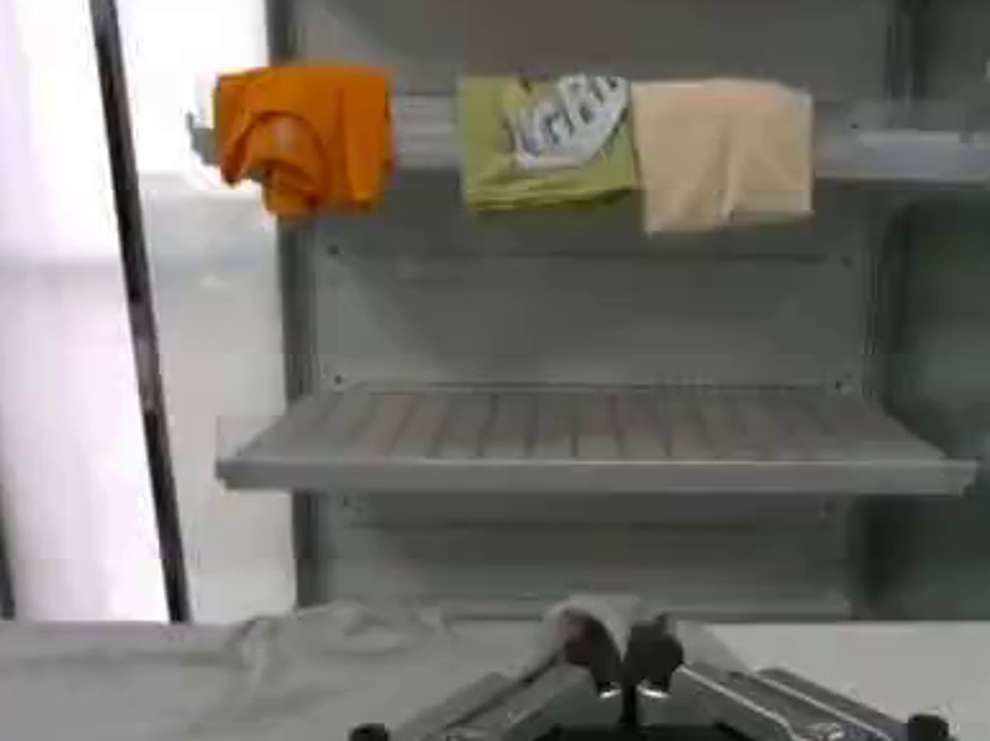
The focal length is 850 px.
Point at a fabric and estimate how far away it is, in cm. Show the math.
Location: (301, 116)
Edges: (219, 141), (391, 141)
Span in pixels = 391 - 219 = 172 px
Real span ≈ 18.0 cm
Distance = focal length * real span / span in pixels = 850 * 18.0 / 172 = 89.0 cm
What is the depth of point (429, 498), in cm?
137.1
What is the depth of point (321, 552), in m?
1.38
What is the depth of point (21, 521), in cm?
164.2
